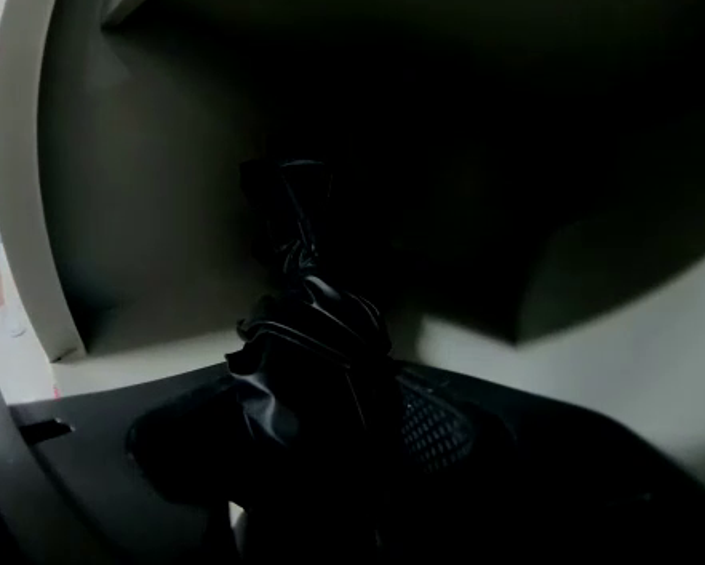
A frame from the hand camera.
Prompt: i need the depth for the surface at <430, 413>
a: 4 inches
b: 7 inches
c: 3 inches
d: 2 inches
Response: c

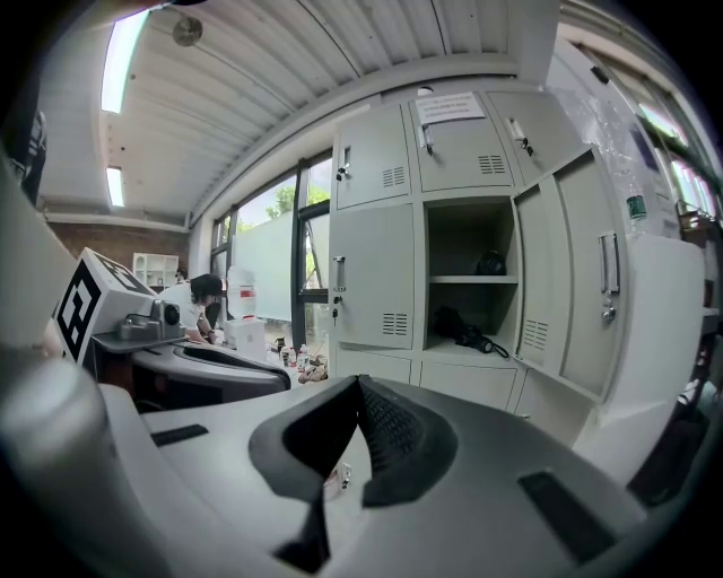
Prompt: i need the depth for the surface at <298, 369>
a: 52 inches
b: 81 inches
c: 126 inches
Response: a

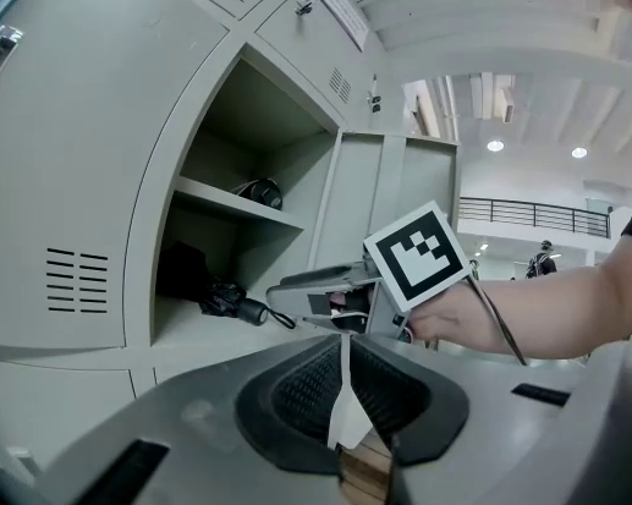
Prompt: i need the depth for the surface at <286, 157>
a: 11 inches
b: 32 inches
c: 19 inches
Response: c

